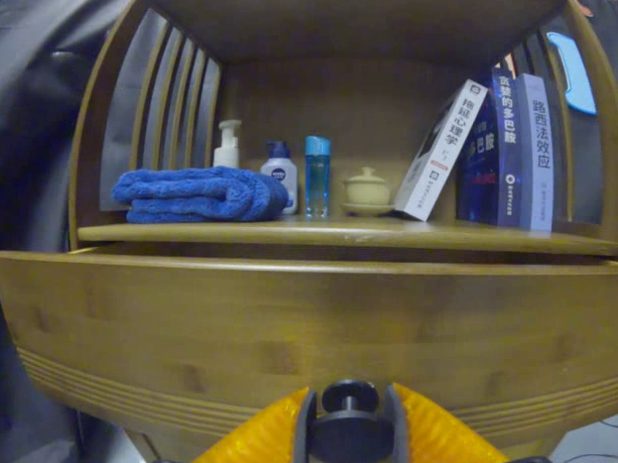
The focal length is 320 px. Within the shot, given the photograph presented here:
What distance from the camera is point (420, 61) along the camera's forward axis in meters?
0.54

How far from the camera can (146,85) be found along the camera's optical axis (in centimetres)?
35.0

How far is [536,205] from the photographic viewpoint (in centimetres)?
33.4

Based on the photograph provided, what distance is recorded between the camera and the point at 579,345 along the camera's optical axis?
148mm

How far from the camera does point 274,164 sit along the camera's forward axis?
20.23 inches

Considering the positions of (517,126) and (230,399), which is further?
(517,126)

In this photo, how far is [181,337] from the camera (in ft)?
0.57

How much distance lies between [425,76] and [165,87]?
46.4 cm

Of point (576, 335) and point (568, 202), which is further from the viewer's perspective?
point (568, 202)

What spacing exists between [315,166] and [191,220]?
24.5 centimetres

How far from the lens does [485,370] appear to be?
156 millimetres

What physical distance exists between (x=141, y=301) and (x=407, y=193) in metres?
0.37

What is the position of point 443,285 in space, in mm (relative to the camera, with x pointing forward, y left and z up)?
(156, -70, -31)

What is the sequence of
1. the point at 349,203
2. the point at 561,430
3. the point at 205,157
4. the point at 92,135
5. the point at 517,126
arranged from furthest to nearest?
the point at 205,157 → the point at 349,203 → the point at 517,126 → the point at 92,135 → the point at 561,430

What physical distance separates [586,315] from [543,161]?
0.27 metres

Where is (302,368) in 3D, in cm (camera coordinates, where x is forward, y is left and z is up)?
(16.6, 0.6, -8.7)

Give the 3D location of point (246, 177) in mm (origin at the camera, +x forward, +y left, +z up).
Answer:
(306, 61, 60)

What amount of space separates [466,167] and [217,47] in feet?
1.67

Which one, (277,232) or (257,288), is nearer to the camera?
(257,288)

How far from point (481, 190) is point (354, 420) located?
423 mm

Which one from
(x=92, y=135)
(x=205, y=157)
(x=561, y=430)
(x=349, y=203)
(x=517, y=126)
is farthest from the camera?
(x=205, y=157)

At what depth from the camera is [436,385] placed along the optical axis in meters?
0.16

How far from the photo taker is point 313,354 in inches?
6.51
